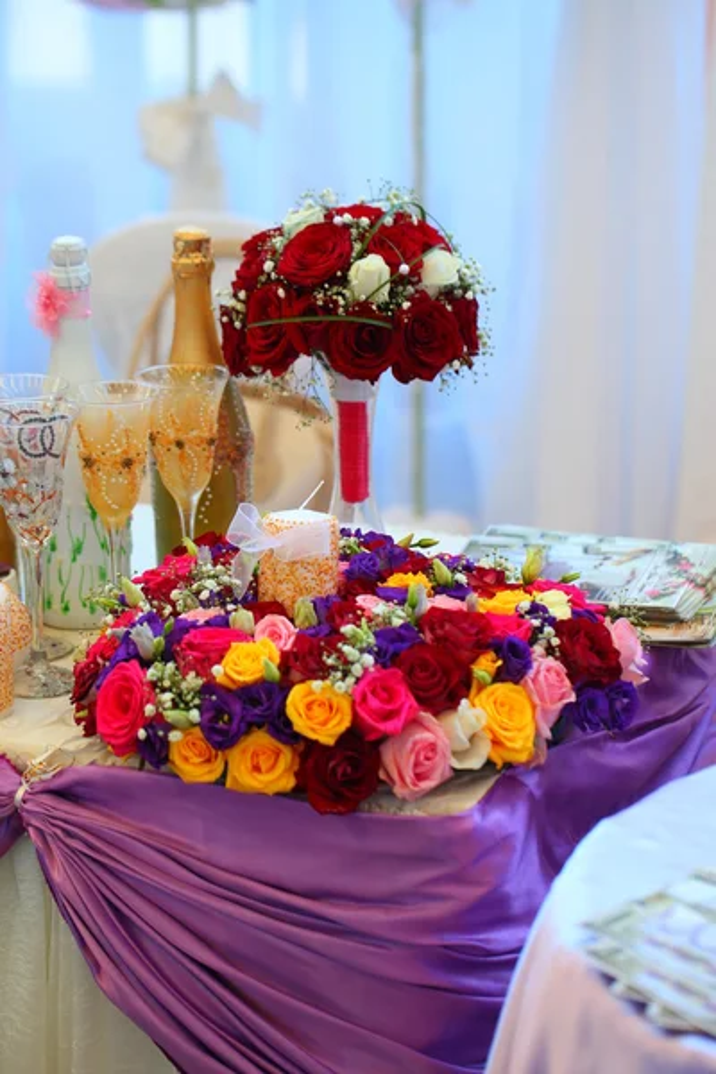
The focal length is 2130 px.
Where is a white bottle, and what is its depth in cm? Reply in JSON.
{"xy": [77, 512], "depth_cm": 171.6}
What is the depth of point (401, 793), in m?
1.413
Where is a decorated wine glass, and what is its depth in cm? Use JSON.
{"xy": [113, 450], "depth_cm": 163.1}
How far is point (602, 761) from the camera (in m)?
1.546
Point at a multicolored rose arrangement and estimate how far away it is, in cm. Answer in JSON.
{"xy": [353, 675], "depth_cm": 143.0}
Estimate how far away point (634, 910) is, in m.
1.251
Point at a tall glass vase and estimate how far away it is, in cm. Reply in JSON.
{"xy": [353, 453], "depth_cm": 173.8}
